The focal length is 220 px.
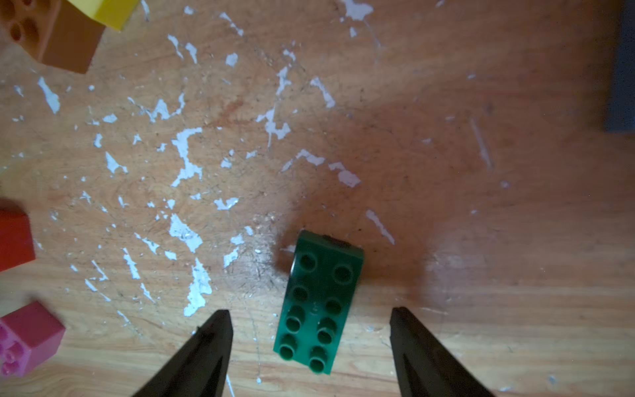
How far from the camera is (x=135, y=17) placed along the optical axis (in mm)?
112

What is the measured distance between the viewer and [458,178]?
94mm

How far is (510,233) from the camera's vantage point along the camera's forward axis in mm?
94

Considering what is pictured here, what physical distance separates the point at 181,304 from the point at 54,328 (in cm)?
11.6

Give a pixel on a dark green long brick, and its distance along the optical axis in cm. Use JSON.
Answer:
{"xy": [319, 302], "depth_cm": 10.5}

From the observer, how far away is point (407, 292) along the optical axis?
0.108 meters

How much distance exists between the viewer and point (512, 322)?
0.100 metres

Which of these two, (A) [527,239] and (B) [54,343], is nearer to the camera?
(A) [527,239]

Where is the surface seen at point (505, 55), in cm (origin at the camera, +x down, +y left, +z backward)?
(-4.8, -7.4, -8.3)

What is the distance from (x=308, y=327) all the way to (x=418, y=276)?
5.8 centimetres

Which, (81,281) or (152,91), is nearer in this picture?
(152,91)

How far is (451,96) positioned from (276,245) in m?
0.102

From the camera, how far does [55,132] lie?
5.41 inches

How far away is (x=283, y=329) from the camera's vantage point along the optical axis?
0.112m

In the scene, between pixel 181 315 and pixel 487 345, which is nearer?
pixel 487 345

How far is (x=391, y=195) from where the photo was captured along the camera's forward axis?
0.332ft

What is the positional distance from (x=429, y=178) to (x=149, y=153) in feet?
0.477

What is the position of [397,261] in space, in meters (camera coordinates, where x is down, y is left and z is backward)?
(0.030, -0.042, -0.106)
